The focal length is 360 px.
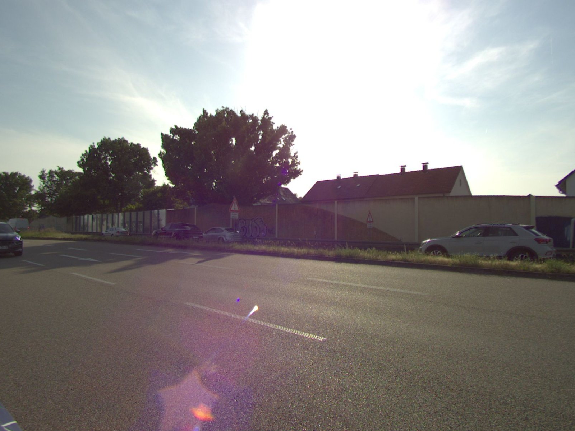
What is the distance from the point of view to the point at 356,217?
1032 inches

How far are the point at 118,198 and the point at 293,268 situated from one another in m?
57.4

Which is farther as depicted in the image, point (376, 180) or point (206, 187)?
point (376, 180)

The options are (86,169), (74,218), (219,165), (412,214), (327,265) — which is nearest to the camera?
(327,265)

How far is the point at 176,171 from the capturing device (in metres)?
40.7

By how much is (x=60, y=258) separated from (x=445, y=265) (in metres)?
15.9

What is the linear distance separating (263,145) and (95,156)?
1427 inches

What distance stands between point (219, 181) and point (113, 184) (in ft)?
95.4

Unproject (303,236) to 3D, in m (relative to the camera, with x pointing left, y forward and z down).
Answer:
(-1.25, 29.16, 1.65)

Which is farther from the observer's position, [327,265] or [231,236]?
[231,236]

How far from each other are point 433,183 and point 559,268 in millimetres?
38052

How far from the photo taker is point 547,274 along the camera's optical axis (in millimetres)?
9435

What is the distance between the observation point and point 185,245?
782 inches

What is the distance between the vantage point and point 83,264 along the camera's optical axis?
13222 millimetres

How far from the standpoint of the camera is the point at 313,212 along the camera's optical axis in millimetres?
28598

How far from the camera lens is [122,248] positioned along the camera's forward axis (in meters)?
23.2

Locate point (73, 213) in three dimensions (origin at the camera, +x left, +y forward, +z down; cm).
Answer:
(4584, 7389, -52)

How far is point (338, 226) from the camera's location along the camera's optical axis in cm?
2705

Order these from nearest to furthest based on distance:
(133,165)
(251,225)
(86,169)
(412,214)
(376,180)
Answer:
(412,214) → (251,225) → (376,180) → (86,169) → (133,165)

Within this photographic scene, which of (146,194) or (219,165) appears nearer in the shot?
(219,165)

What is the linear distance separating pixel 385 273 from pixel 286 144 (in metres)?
33.5

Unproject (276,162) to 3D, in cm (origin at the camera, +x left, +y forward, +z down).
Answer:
(137, 4360, -626)

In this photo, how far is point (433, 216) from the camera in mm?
22822
